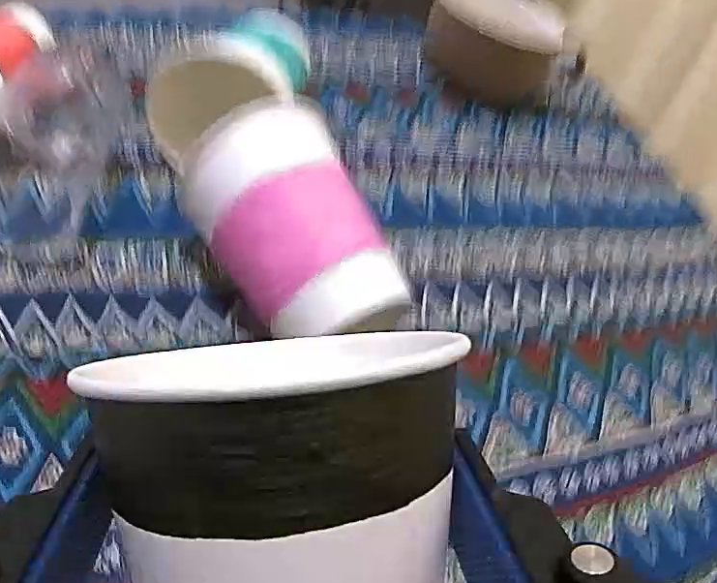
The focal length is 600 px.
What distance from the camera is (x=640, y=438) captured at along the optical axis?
266 mm

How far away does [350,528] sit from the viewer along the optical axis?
8.1 cm

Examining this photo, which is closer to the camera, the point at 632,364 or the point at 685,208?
the point at 632,364

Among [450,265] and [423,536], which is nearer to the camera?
[423,536]

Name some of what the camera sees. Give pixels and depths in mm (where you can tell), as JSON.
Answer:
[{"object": "pink-banded cup", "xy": [298, 234], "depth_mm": 216}, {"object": "clear plastic cup", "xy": [46, 147]}, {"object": "black band", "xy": [282, 458]}]

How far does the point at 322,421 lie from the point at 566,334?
0.244 metres

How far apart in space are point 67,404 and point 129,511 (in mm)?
137

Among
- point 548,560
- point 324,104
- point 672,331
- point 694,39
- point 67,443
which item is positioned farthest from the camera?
point 694,39

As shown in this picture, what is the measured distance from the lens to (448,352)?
0.094m

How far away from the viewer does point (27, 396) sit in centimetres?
19.8

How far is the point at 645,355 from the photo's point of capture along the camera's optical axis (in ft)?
0.994

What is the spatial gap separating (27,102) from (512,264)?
0.253 meters

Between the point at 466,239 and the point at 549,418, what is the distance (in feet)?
0.355

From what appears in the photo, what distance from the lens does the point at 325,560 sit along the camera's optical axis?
80mm

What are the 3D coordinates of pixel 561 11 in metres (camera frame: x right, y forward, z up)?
(0.427, 1.071, 0.560)

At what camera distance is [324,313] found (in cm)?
21.0

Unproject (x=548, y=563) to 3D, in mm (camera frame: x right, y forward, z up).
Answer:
(27, 74, -37)

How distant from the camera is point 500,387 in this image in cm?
26.2
